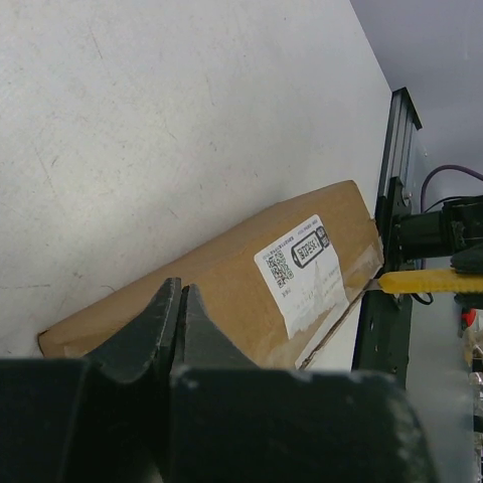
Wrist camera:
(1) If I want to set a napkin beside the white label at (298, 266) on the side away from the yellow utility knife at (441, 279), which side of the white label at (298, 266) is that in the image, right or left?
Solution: left
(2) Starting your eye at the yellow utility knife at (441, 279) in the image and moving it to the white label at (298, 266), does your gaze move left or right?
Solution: left
